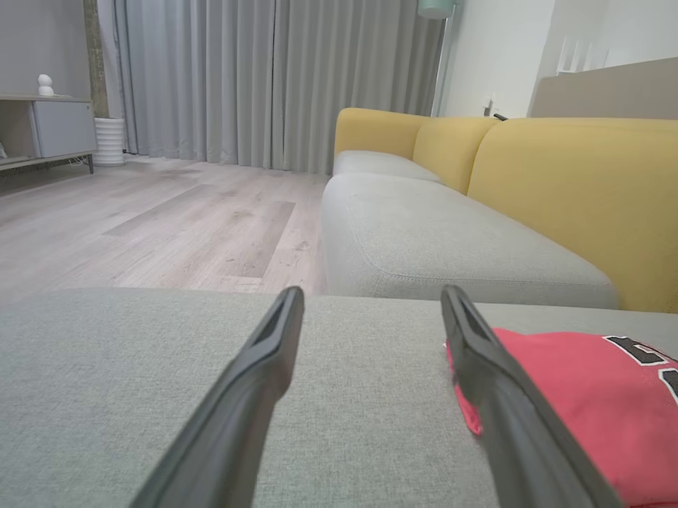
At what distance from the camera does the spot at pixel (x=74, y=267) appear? 48.1 inches
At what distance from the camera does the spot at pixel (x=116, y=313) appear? 13.7 inches
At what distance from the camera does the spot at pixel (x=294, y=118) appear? 136.5 inches
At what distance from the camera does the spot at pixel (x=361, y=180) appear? 50.3 inches
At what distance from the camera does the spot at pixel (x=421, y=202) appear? 39.0 inches
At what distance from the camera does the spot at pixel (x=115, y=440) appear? 8.1 inches
